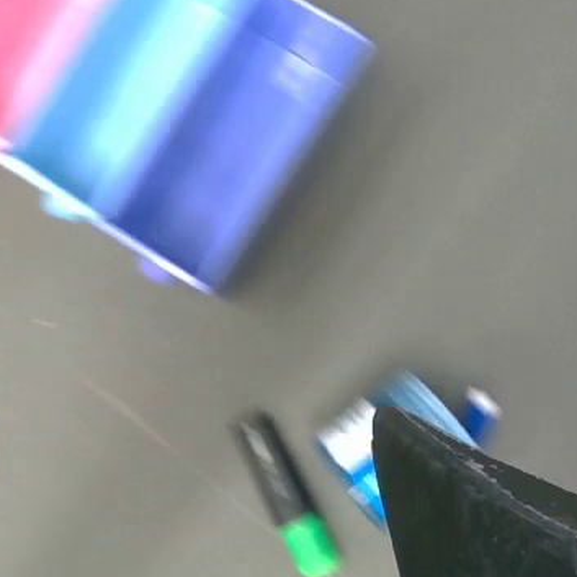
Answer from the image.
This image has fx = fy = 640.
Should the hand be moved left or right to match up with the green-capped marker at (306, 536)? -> right
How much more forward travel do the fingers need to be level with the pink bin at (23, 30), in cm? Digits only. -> 36.9
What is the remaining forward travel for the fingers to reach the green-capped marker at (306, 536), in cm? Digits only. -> 8.0
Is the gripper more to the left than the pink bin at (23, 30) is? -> No.
